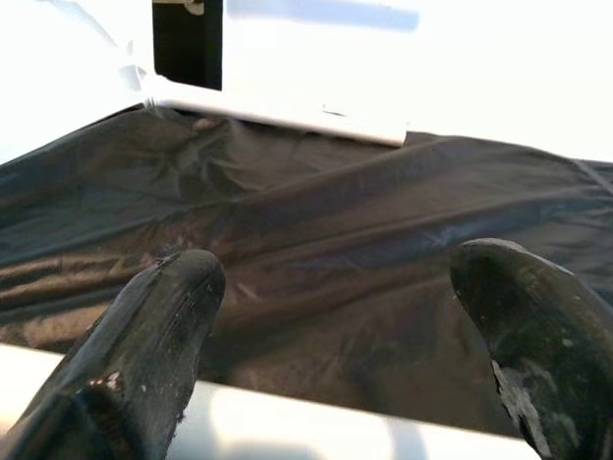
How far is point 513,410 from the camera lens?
0.08 m

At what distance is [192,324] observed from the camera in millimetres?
78

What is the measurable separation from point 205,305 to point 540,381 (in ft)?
0.22

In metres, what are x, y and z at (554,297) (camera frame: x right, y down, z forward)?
(0.042, 0.011, 0.067)

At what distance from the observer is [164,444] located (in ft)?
0.23

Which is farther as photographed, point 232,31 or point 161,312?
point 232,31

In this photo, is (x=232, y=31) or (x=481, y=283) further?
(x=232, y=31)

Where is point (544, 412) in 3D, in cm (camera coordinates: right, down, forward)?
(4.2, 3.2, 7.0)

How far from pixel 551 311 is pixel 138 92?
0.56 metres

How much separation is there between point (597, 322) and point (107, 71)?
1.805 ft

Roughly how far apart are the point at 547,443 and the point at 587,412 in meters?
0.01

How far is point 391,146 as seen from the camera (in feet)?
1.81

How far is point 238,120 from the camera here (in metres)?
0.55

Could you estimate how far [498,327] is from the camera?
0.08 metres

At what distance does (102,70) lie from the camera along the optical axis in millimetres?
472

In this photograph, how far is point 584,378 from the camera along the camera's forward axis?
6.1 centimetres

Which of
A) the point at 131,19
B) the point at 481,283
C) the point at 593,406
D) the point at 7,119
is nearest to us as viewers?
the point at 593,406

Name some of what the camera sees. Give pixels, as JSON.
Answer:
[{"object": "leg", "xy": [287, 426]}]
